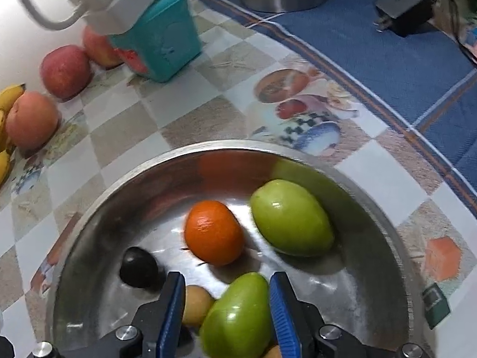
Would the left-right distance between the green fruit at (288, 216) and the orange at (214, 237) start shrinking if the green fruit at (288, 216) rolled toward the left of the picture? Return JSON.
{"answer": "yes"}
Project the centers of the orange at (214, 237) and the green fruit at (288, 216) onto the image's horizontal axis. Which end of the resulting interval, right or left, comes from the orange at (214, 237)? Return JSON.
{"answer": "left"}
